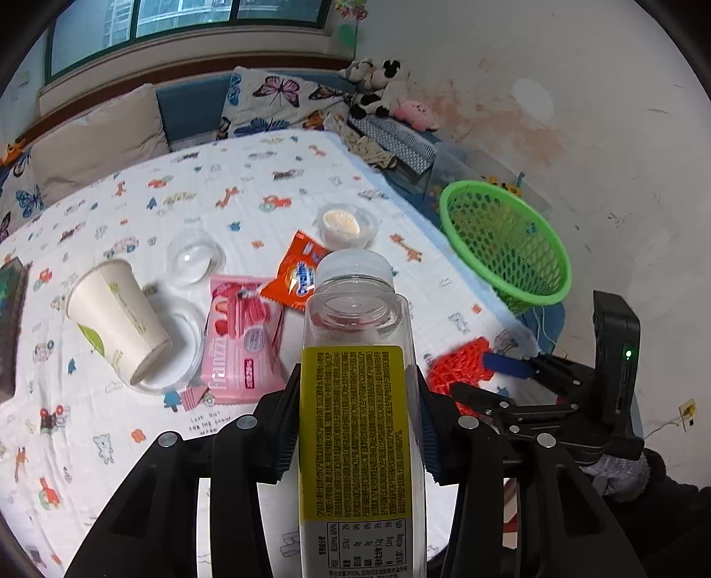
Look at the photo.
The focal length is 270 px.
depth of pixel [293, 361]
(in cm) Answer: Approximately 22.5 centimetres.
depth of pixel [367, 463]
(in cm) Answer: Approximately 7.4 centimetres.
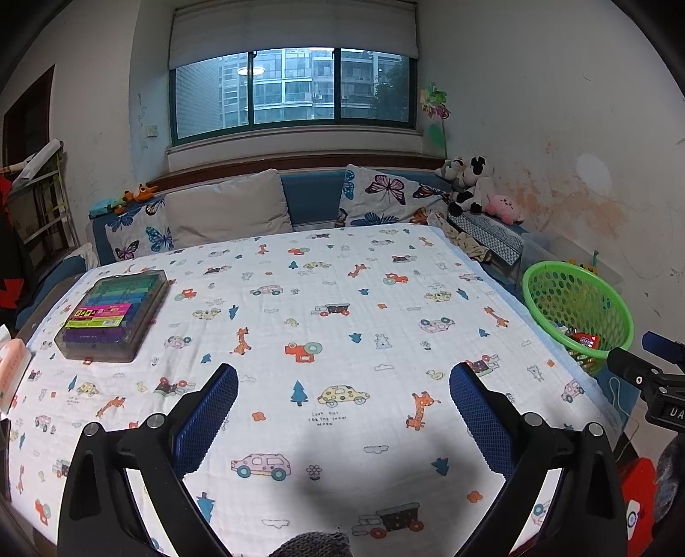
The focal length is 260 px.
depth of pixel [446, 128]
(in cm) Answer: Approximately 151.5 centimetres.
depth of pixel [433, 188]
(in cm) Answer: Approximately 132.5 centimetres.
